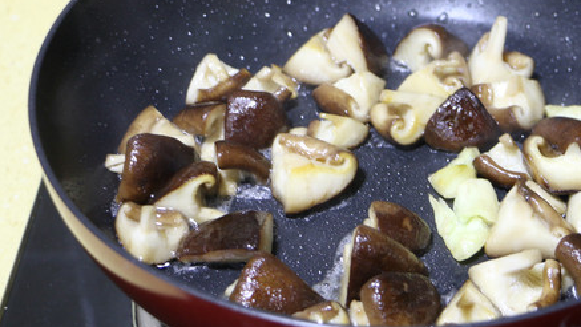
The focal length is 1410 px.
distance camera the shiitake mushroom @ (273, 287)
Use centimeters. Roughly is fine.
about 53 cm
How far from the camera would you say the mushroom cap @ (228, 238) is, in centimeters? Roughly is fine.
about 55 cm
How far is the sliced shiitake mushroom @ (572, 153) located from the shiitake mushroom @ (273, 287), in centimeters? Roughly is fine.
about 15 cm
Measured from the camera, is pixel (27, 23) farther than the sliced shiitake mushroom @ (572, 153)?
yes
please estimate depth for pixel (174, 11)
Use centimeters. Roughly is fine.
about 65 cm
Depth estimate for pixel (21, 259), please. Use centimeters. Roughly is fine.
about 61 cm
